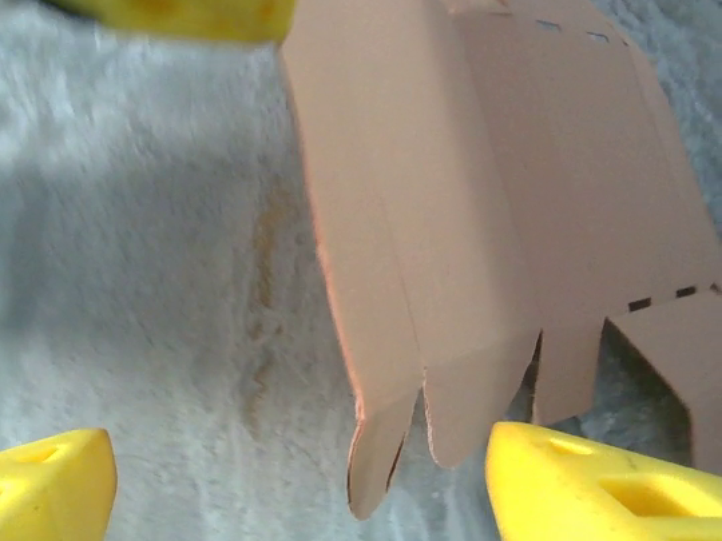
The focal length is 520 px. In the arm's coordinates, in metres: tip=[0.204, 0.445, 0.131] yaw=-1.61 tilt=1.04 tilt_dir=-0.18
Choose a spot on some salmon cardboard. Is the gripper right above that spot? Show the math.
Salmon cardboard: at (506, 203)
Going straight down, the gripper lands at: (231, 522)
Gap right in the image ≈ 0.098 m
Gap up in the image ≈ 0.111 m
Image right, in the arm's axes = (cos(yaw), sin(yaw)) = (cos(-1.61), sin(-1.61)) = (-0.039, -0.999)
Image up, in the arm's axes = (-sin(yaw), cos(yaw)) = (0.999, -0.039)
Move = gap right * image right + gap up * image up = 0.098 * (-0.039, -0.999) + 0.111 * (0.999, -0.039) = (0.107, -0.102) m
New position = tip + move = (0.204, 0.445) + (0.107, -0.102) = (0.311, 0.343) m
Distance to move = sqrt(0.107^2 + (-0.102)^2) = 0.148 m
Lined up (within 0.02 m)? 0.148 >= 0.02, so no
